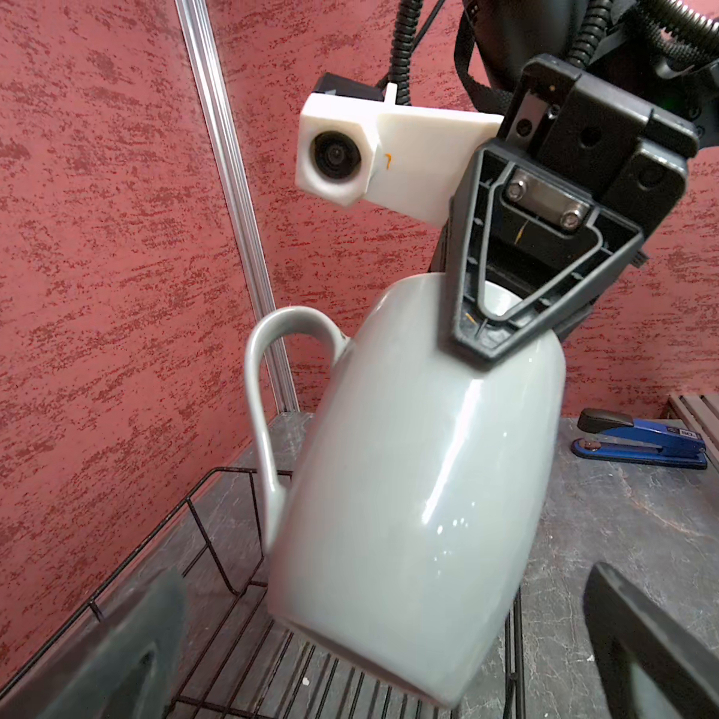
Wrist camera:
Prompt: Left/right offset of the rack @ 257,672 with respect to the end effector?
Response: left by 0.115 m

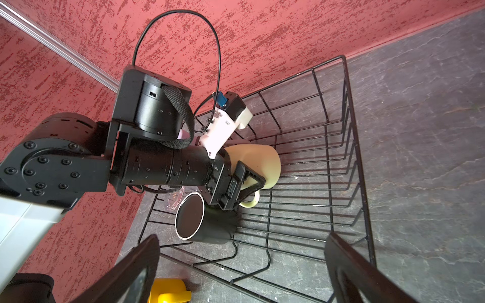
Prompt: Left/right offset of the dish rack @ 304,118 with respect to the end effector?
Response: right by 0.153 m

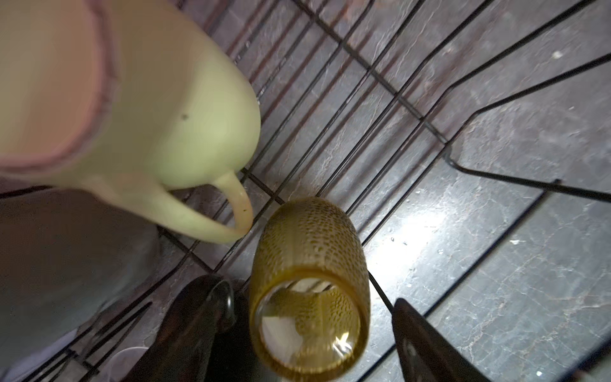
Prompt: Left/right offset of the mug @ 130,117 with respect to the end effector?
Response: left by 0.048 m

